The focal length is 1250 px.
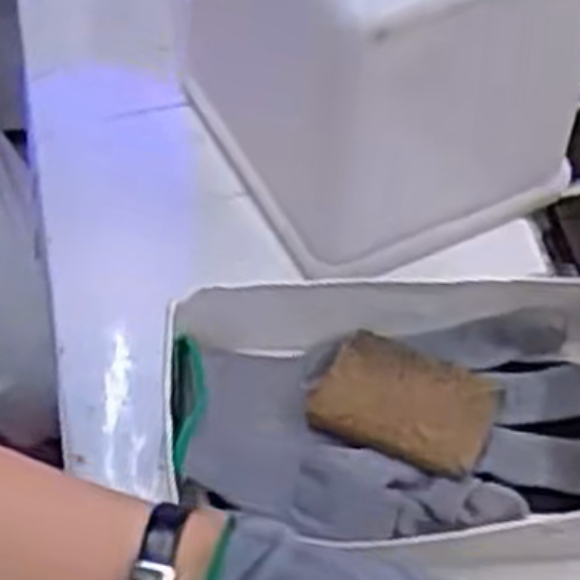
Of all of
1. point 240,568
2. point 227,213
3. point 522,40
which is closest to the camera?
point 240,568

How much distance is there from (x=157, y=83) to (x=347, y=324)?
0.601 ft

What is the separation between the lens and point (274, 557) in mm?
392

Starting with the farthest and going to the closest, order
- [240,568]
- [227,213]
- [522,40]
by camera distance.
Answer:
[227,213] > [522,40] > [240,568]

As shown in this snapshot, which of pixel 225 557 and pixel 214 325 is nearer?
pixel 225 557

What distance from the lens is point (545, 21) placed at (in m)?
0.510

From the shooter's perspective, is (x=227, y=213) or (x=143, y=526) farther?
(x=227, y=213)

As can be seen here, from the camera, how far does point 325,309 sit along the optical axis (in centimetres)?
52.9

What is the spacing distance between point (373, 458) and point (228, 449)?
0.058 metres

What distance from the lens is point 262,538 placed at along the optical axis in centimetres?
40.0

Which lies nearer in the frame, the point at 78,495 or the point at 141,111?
the point at 78,495

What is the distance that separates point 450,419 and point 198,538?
0.145 meters

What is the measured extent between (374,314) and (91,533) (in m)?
0.184

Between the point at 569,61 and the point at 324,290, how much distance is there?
14.6 centimetres

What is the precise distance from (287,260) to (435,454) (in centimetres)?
13.2

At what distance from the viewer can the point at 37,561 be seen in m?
0.395

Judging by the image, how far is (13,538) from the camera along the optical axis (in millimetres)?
397

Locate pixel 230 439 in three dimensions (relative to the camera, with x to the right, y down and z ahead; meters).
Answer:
(-0.024, 0.061, 0.512)

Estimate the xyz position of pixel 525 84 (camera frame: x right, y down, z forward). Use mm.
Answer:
(100, -88, 540)

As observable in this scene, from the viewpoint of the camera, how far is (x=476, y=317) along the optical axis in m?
0.540

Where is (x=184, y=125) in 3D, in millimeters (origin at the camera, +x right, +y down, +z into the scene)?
(-54, -84, 639)

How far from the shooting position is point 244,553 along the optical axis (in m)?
0.396

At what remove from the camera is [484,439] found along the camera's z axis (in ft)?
1.667
